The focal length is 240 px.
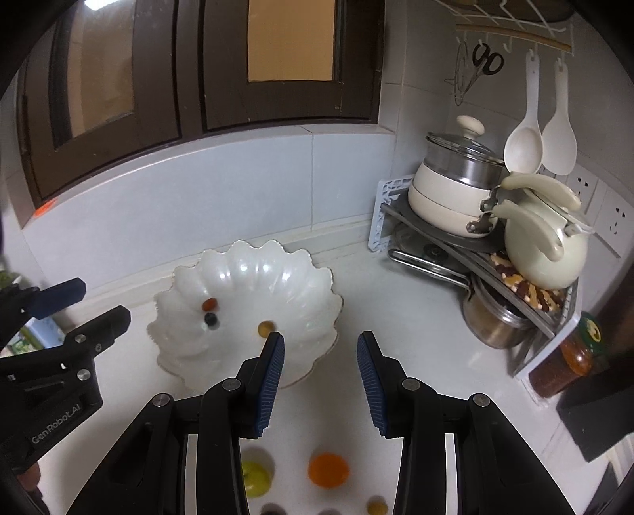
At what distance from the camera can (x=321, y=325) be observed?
33.4cm

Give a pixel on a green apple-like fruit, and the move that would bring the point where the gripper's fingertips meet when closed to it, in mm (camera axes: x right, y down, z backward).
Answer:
[256,477], offset (-66, 172, -47)

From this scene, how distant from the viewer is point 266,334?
337 millimetres

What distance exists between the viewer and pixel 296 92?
35.6 centimetres

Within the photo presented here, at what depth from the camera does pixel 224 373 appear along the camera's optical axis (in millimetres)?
298

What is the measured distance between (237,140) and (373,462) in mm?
488

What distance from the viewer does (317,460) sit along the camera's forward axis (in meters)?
0.204

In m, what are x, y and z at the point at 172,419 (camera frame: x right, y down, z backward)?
(-0.046, 0.046, -0.056)

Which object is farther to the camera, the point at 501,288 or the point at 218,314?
the point at 218,314

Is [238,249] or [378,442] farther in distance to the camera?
[238,249]

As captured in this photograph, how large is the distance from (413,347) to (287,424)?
21.9cm

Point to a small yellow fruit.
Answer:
[377,506]

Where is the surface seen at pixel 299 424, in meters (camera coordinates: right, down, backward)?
(-0.027, 0.190, -0.263)

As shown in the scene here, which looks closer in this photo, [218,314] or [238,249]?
[218,314]

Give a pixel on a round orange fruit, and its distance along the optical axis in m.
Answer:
(329, 470), 0.192 m

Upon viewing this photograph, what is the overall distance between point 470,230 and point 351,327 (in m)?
0.245

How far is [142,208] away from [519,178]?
0.567m

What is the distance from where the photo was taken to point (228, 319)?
1.215 ft

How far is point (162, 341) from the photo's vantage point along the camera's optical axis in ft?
0.916

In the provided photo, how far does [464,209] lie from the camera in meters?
0.316
